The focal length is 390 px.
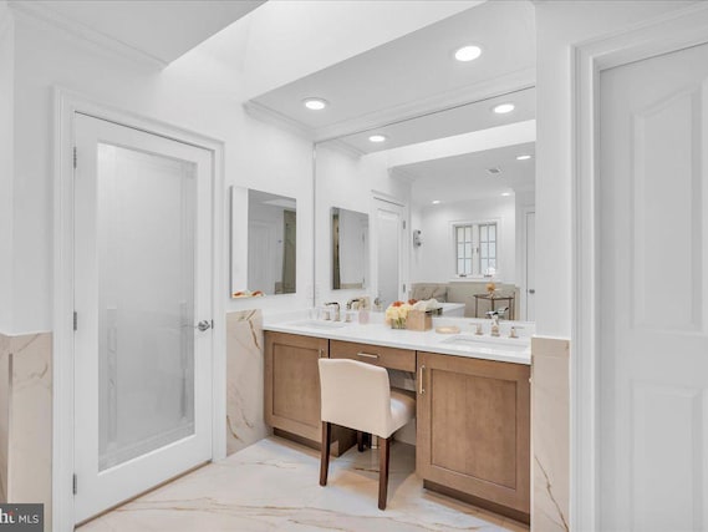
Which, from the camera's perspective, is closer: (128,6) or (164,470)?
(128,6)

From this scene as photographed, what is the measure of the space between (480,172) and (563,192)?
3.09ft

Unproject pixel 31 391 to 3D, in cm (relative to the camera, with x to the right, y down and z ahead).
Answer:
(-142, 55, 170)

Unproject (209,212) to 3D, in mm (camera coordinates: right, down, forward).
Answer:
(-907, -337, 2429)

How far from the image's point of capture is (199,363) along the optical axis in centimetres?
237

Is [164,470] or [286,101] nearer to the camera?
[164,470]

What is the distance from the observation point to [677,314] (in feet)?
4.64

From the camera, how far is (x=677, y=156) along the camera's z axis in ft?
4.65

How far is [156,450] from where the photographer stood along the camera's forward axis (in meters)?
2.17

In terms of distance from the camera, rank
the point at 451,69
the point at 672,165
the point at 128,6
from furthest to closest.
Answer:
the point at 451,69
the point at 128,6
the point at 672,165

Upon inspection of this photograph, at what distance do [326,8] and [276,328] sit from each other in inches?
78.5

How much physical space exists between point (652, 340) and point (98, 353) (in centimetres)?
247

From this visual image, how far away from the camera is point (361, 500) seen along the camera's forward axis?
2.05m

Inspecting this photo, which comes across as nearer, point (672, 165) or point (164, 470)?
point (672, 165)

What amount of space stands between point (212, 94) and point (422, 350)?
6.68 ft

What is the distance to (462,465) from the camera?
1933 millimetres

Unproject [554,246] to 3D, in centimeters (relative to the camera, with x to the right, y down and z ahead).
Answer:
(83, -8, 160)

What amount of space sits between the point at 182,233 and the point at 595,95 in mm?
2186

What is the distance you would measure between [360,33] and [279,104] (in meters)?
0.87

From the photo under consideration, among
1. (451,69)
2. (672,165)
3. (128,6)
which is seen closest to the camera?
(672,165)

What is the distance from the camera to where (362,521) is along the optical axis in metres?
1.87

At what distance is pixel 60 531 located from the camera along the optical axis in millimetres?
1758

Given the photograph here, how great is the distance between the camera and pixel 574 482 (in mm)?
1522
